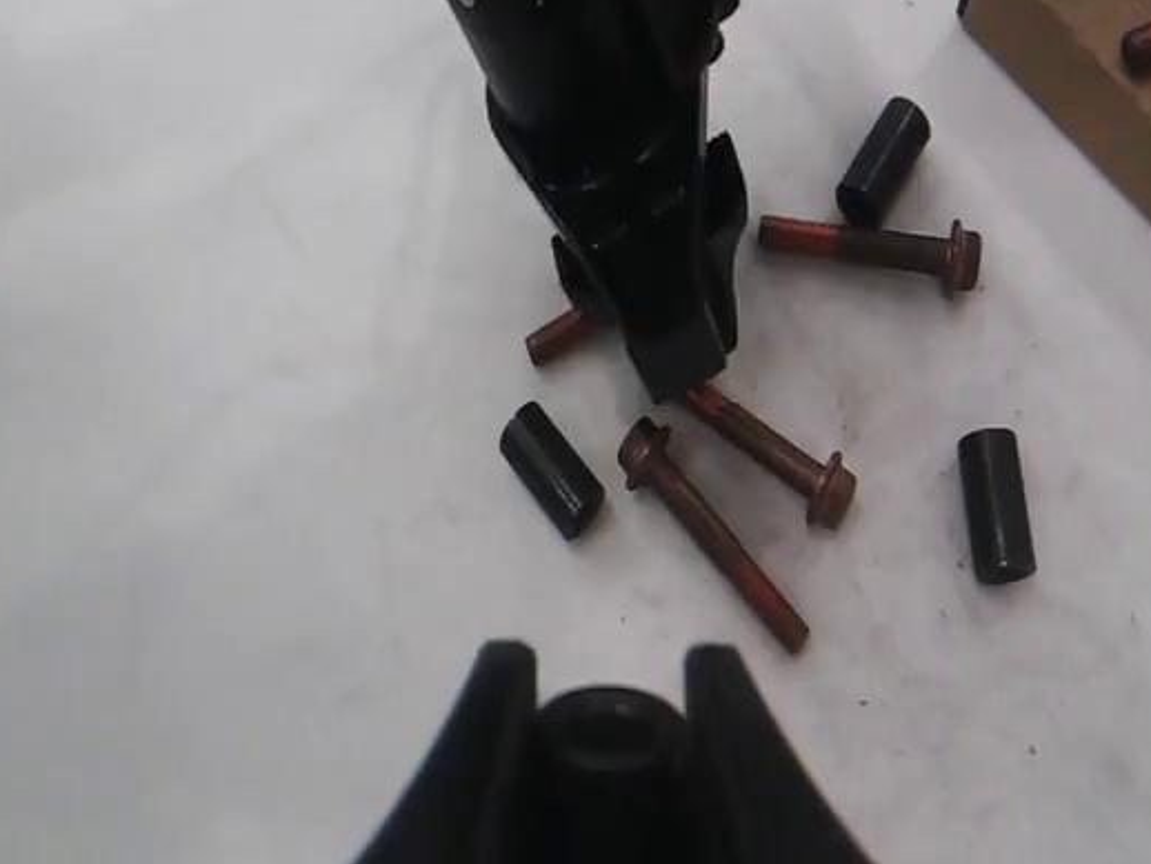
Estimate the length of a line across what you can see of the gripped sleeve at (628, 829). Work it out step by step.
Real span ≈ 1.4 cm
Opposite edges: (534, 828), (685, 831)
Span in pixels = √((685 − 534)² + (831 − 828)²) = 151 px
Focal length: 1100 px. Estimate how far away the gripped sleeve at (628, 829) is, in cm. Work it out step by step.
Depth = focal length × real span ÷ span in pixels = 1100 × 1.4 ÷ 151 = 10.2 cm
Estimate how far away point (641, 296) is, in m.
0.255
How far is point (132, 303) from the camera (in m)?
0.352
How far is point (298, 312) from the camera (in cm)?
34.3
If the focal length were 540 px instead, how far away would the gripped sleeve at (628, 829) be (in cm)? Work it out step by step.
Depth = focal length × real span ÷ span in pixels = 540 × 1.4 ÷ 151 = 5.0 cm
